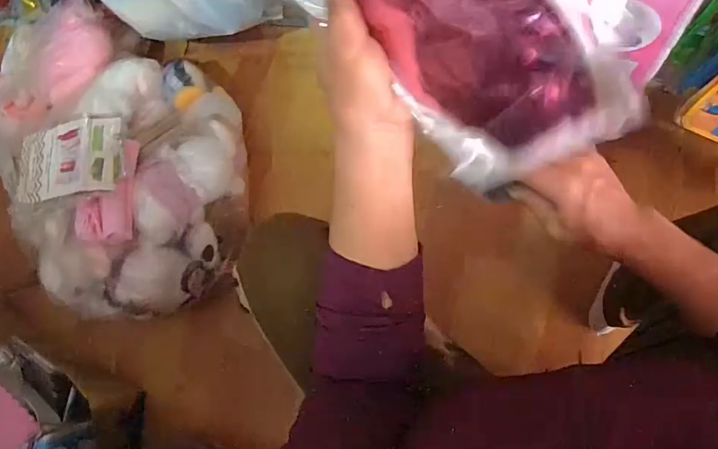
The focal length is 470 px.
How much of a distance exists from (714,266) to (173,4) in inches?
32.43

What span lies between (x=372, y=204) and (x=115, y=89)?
731 millimetres

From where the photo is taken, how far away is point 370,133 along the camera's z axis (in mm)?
286

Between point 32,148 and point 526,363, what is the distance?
0.96m

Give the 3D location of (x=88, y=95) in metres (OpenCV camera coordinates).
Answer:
(-0.550, -0.233, 0.784)

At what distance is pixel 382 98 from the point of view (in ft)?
0.91

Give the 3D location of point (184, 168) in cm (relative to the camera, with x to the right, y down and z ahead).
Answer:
(-30.5, -9.0, 76.2)

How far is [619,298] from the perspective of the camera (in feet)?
2.12

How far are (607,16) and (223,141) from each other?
0.69 meters

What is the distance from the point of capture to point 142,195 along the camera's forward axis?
0.71 meters

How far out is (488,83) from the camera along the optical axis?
259 millimetres

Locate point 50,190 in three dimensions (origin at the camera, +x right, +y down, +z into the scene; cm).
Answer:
(-51.2, -4.0, 63.4)

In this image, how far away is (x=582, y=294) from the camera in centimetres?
72.7

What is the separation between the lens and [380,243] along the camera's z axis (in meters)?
0.32

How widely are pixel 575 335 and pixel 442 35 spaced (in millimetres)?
672

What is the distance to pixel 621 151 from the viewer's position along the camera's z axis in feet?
2.50

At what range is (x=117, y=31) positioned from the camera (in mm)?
859

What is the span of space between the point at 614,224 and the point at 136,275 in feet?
2.31
